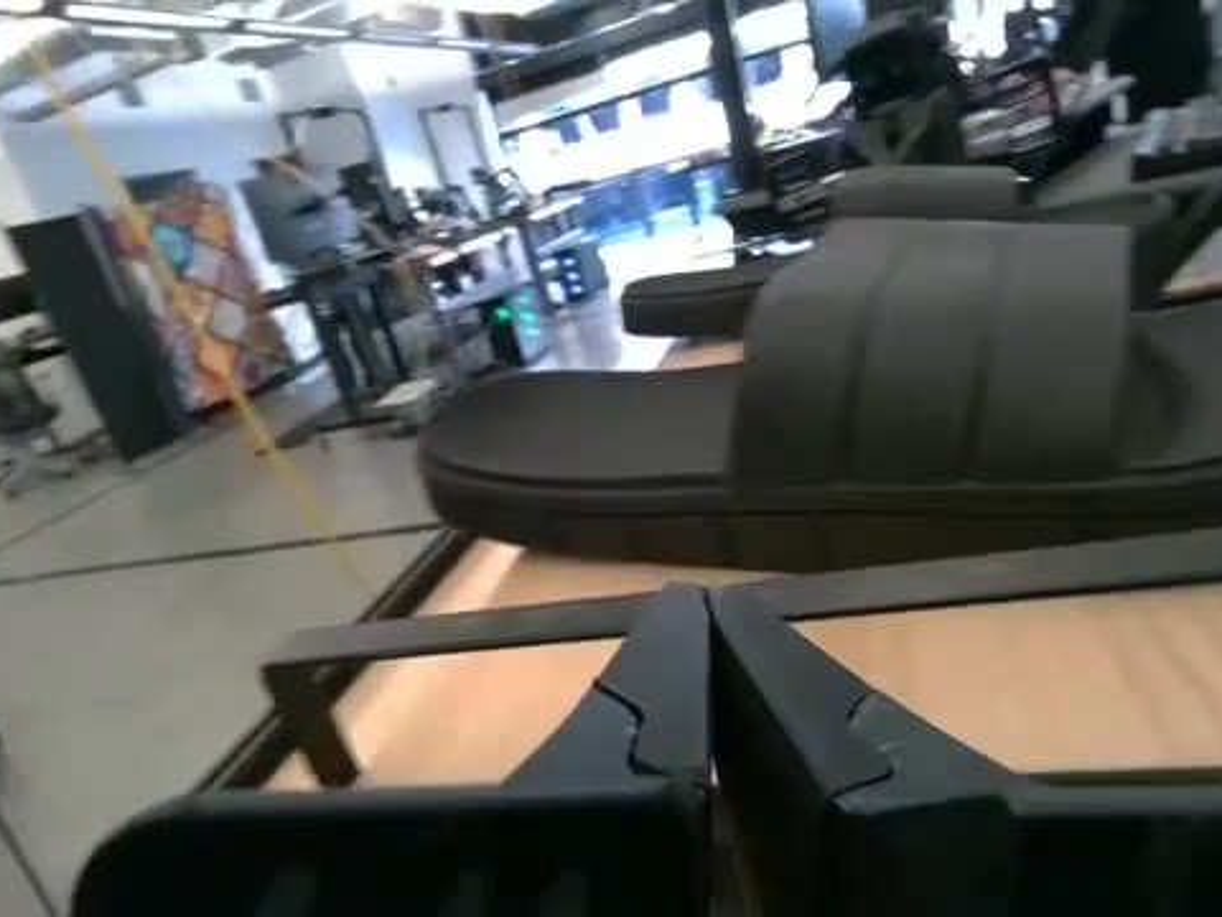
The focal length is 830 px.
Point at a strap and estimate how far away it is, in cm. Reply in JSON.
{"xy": [935, 334], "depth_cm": 16.6}
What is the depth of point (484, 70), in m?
5.05
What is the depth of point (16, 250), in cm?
463.1
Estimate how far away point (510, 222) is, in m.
5.12
